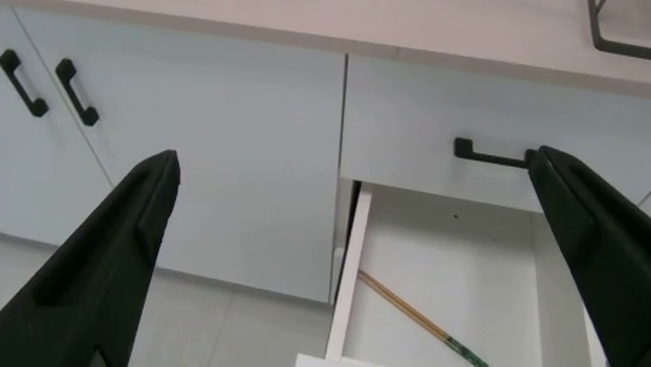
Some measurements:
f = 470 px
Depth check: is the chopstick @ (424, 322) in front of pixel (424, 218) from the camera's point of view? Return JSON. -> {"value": true}
